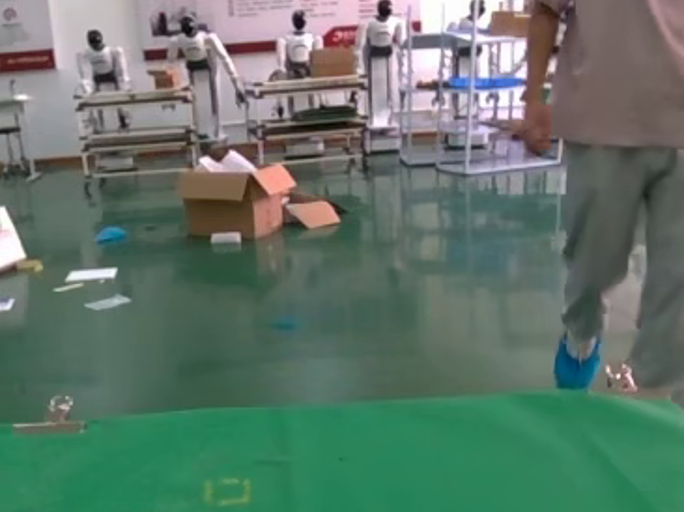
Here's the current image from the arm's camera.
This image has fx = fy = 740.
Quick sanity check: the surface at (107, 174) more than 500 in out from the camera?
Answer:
nope
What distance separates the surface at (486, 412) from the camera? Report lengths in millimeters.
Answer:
749
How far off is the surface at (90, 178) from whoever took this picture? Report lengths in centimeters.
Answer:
674
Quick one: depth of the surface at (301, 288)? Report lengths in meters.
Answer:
3.75
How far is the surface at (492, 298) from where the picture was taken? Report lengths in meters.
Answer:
3.54
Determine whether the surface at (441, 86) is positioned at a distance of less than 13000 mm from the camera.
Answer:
yep
